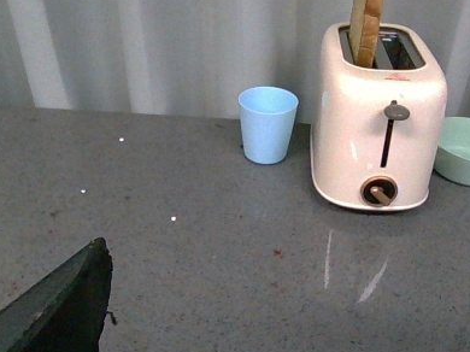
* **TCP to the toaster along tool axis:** 360mm
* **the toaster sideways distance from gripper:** right by 108mm
